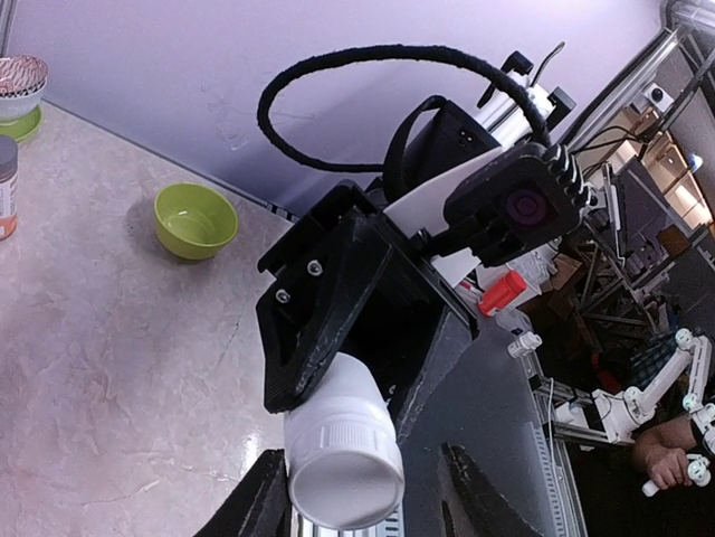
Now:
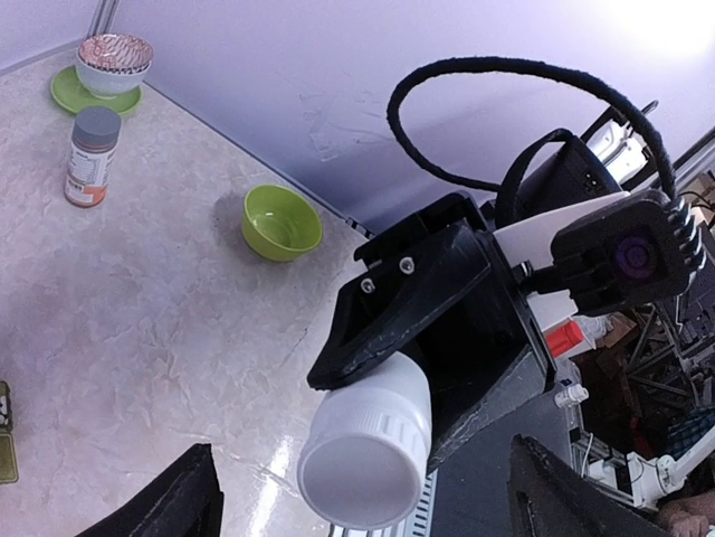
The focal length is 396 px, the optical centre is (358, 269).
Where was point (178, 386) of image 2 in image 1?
[117, 406]
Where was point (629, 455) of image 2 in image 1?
[594, 393]
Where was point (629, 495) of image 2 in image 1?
[602, 432]
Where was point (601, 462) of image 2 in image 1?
[567, 405]
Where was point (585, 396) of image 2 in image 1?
[539, 342]
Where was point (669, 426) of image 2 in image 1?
[631, 357]
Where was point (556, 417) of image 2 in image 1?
[513, 368]
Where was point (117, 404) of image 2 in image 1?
[61, 436]
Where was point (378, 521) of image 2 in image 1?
moved
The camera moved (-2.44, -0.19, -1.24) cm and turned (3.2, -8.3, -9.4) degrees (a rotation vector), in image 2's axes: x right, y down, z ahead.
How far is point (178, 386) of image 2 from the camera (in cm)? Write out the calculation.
Same point in image 1: (117, 406)
Lens distortion: too large to triangulate
Depth ≈ 34.0 cm
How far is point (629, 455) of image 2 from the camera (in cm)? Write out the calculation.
Same point in image 1: (594, 393)
Lens distortion: too large to triangulate
Depth ≈ 75.9 cm
